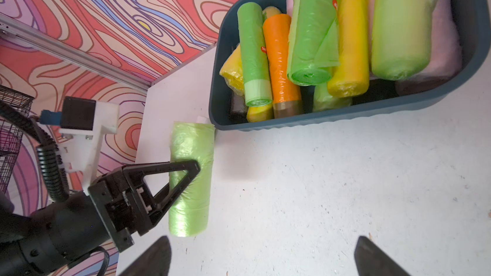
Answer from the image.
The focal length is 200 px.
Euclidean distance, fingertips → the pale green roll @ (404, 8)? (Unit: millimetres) roughly 234 mm
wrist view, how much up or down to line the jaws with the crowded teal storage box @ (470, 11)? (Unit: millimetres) up: 101 mm
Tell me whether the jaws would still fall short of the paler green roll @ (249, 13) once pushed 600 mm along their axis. no
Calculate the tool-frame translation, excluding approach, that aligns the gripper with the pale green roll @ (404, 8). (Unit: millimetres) right: 135 mm and up: 105 mm
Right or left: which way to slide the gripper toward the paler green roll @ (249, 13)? left
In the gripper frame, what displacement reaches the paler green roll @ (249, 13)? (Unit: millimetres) left: 23 mm, up: 109 mm and forward: 296 mm
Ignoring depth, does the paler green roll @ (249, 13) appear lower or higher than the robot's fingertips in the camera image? higher
